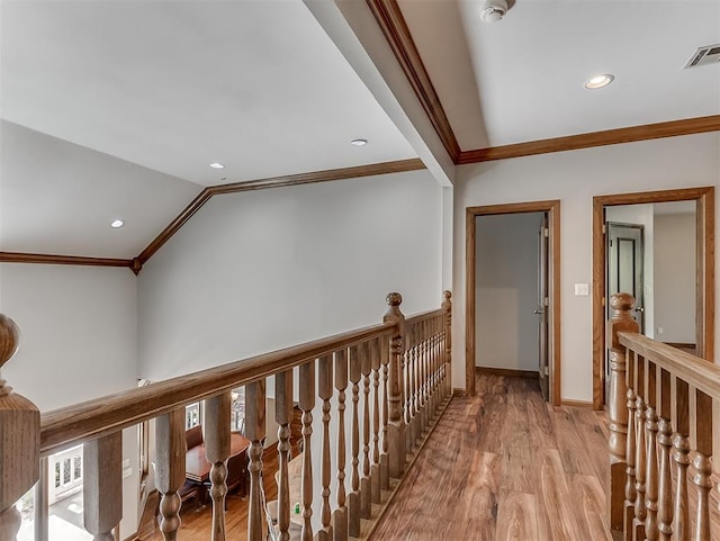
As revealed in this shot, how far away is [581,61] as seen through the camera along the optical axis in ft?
7.43

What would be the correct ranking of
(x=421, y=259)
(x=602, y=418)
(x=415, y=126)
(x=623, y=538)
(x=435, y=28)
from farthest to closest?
(x=421, y=259), (x=602, y=418), (x=415, y=126), (x=435, y=28), (x=623, y=538)

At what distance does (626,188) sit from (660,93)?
854 millimetres

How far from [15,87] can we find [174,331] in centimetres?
384

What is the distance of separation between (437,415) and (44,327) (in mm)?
5127

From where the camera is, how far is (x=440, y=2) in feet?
5.91

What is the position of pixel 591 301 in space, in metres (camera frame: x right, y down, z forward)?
(2.07, 0.28, 3.40)

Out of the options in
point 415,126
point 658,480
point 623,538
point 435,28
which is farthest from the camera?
point 415,126

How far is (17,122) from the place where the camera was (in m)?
3.10

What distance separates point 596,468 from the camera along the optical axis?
2223mm

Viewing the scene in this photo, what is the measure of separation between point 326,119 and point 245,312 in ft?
9.71

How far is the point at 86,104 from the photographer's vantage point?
281 cm

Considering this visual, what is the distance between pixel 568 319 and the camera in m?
3.48

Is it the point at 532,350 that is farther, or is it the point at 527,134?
the point at 532,350

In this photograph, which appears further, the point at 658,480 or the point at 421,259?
the point at 421,259

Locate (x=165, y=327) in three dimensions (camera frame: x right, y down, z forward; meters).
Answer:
(-2.95, 0.87, 5.77)

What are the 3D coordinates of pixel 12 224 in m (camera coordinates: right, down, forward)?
(-3.79, -0.50, 4.14)

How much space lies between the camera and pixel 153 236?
18.3 ft

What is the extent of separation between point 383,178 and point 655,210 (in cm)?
478

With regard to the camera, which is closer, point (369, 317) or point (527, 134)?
point (527, 134)

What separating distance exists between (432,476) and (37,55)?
3354 millimetres

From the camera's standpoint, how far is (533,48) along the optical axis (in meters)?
2.15

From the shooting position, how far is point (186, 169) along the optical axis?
4.43m
